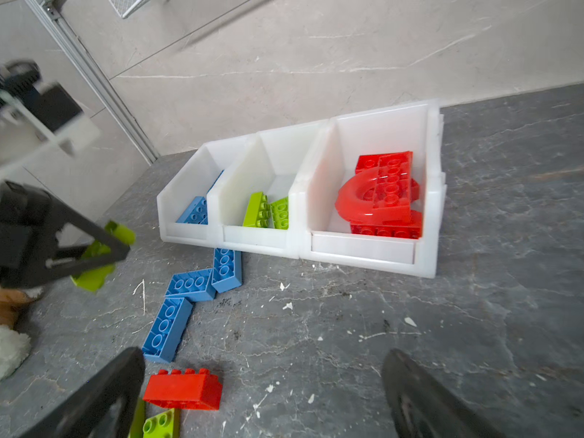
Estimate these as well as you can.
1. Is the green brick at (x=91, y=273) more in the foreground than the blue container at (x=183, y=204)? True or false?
true
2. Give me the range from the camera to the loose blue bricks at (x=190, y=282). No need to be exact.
302 mm
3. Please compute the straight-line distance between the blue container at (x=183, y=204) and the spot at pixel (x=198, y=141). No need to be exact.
361 mm
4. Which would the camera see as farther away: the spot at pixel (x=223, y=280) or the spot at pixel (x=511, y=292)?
the spot at pixel (x=223, y=280)
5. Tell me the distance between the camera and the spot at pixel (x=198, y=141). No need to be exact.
688 mm
